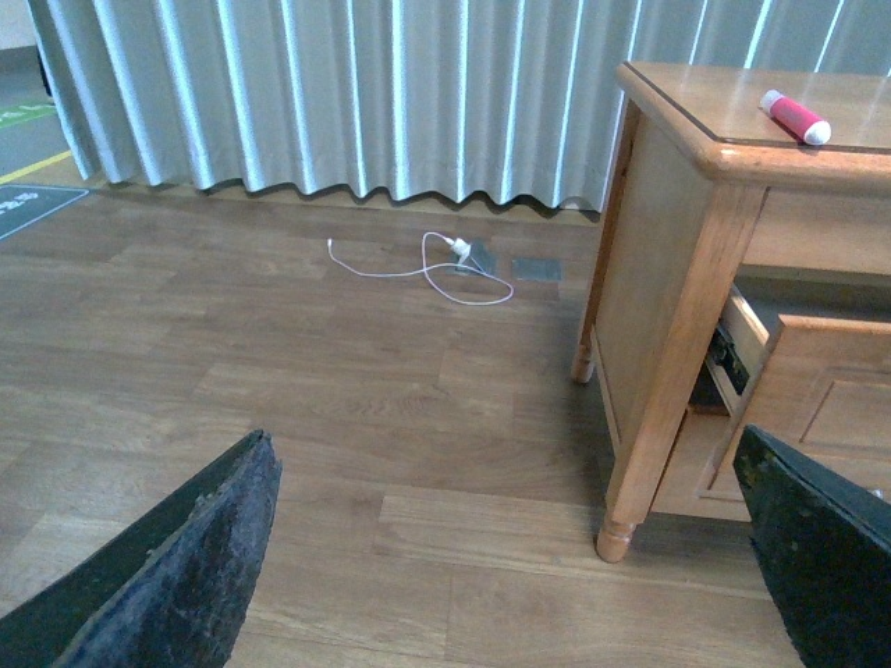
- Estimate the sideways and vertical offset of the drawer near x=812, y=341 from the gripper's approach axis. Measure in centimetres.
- 25.8 centimetres to the right / 13.4 centimetres down
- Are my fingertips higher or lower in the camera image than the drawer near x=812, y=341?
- Lower
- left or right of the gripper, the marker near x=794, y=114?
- Right
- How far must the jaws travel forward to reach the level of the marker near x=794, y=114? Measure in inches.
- About 14.1 inches
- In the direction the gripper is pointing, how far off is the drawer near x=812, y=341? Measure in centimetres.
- About 26.8 centimetres
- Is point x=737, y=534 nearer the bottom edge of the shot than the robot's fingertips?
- Yes
